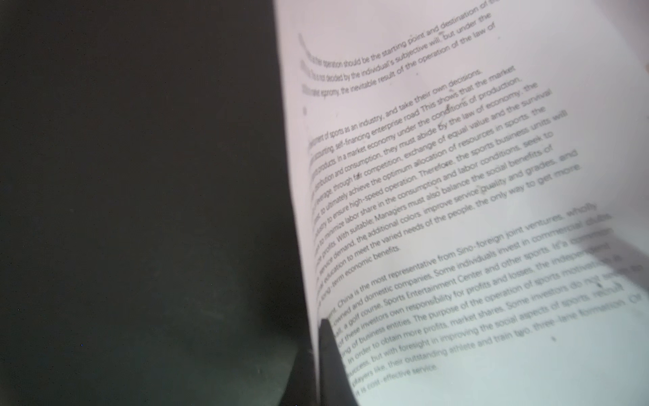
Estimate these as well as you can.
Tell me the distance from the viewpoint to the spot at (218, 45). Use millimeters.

116

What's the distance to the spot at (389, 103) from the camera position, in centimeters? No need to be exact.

11

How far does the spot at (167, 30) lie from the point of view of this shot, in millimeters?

115

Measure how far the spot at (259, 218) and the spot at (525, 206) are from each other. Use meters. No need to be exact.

0.12

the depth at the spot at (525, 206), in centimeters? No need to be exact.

10

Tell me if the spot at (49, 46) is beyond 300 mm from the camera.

No

